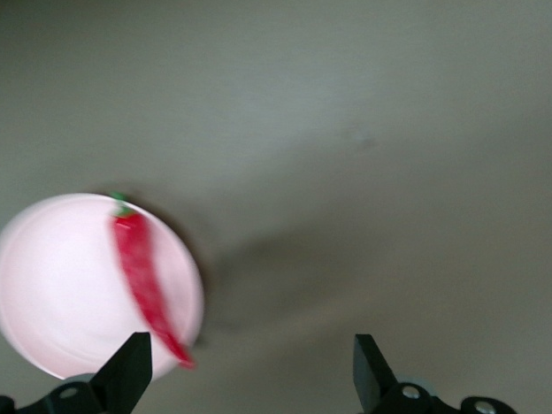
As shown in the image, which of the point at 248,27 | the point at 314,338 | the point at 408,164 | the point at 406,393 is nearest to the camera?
the point at 406,393

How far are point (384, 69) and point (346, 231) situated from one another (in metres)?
0.159

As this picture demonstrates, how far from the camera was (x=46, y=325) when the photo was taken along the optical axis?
354 millimetres

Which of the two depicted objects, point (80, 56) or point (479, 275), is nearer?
point (80, 56)

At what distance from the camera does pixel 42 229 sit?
335mm

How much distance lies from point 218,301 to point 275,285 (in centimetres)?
6.3

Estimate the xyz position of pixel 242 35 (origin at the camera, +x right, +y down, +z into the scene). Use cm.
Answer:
(-3.0, -15.7, 31.5)

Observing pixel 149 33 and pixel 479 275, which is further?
pixel 479 275

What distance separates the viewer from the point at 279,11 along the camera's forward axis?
1.025 ft

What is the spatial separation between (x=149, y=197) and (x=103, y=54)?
13.9 cm

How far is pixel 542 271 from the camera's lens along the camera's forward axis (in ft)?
1.164

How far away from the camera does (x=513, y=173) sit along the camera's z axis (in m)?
0.338

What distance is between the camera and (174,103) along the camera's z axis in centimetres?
32.5

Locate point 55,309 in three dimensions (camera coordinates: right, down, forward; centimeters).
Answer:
(-23.0, 10.7, 35.3)

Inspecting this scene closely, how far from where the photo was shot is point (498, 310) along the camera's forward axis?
1.187 ft

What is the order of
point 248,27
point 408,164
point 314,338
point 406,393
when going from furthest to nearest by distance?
point 314,338 > point 408,164 > point 248,27 > point 406,393

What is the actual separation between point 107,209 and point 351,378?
31.2 cm

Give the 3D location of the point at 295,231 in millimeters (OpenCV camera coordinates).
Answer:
(20, 25, 347)

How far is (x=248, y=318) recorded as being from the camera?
36.2cm

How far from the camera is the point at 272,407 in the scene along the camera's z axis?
1.247ft

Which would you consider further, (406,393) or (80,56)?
(80,56)

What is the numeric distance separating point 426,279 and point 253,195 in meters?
0.201

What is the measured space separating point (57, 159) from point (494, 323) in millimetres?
481
